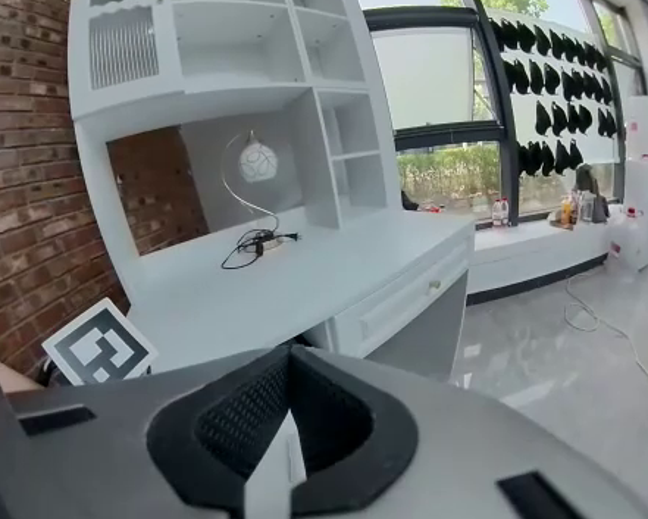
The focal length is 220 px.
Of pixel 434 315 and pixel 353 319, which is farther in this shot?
pixel 434 315

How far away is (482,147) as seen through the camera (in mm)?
1386

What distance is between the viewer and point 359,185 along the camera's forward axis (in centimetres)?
101.1

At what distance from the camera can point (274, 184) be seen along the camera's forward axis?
41.33 inches

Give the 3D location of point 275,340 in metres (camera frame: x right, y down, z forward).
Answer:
(-0.071, 0.124, 0.325)

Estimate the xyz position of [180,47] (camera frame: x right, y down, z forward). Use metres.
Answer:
(-0.514, -0.790, 0.503)

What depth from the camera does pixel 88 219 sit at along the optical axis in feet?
1.65

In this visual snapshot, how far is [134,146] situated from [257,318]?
97.3 cm

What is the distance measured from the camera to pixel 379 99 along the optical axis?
2.777ft

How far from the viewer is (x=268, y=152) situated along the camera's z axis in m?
0.66

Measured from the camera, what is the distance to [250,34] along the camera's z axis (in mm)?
588

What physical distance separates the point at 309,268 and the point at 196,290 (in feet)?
0.99

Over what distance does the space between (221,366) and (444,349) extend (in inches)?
43.89

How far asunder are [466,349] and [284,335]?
1248 millimetres

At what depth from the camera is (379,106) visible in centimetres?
84.5

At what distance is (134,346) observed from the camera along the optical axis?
129 mm

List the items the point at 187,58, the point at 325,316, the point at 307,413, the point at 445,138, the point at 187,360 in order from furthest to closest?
the point at 445,138 → the point at 187,58 → the point at 325,316 → the point at 187,360 → the point at 307,413

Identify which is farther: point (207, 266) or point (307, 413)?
point (207, 266)

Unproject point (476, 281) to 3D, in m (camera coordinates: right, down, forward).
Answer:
(1.005, 0.158, 1.351)

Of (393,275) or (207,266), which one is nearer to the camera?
(393,275)

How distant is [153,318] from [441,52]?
2.17m

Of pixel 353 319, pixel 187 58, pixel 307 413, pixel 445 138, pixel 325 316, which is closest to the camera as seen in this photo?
pixel 307 413

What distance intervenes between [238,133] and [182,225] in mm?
588
